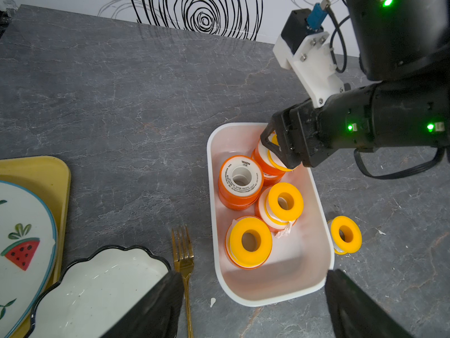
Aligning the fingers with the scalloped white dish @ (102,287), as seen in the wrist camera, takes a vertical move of one hundred thirty-seven millimetres down.
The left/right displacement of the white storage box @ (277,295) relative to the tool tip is twenty-nine millimetres to the right.
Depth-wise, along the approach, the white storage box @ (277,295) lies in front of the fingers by seventy-eight millimetres.
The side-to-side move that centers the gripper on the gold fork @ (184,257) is ninety-nine millimetres to the left.
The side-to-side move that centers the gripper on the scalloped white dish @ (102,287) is one hundred eighty-seven millimetres to the left.
